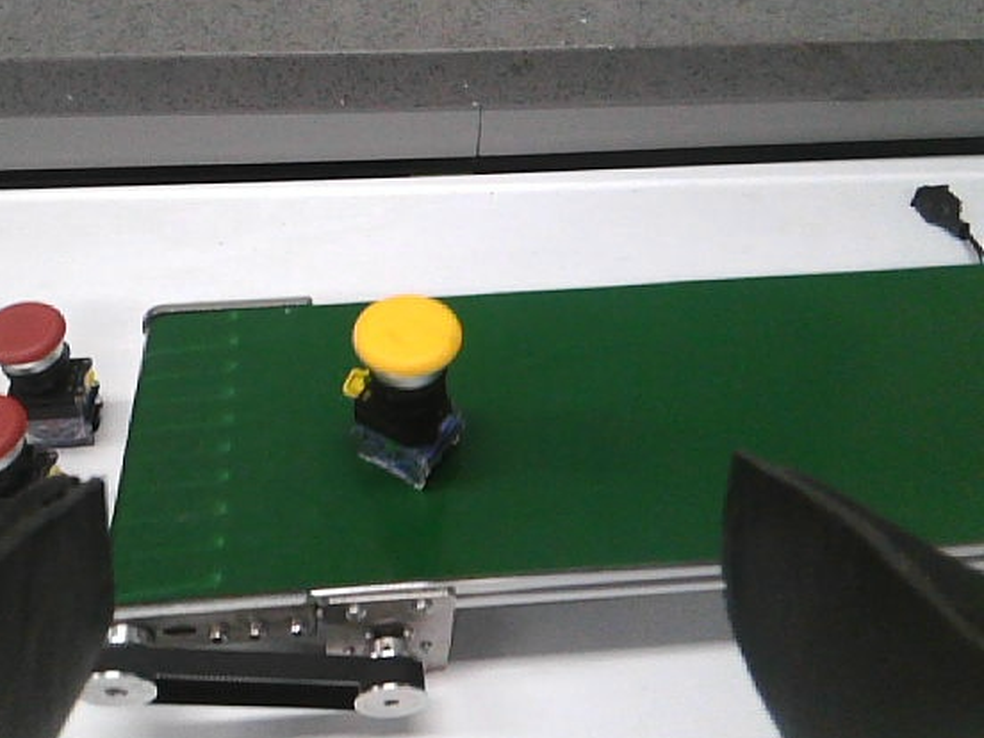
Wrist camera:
[request] Putting the yellow button at (407, 337) into the spot the red button at (18, 334) currently occupies means moving it which way in the image, right or left?
[A] right
[B] left
[reply] B
[request] Would a small pan to the left move the red button at (18, 334) closer to the edge of the picture?
[A] yes
[B] no
[reply] B
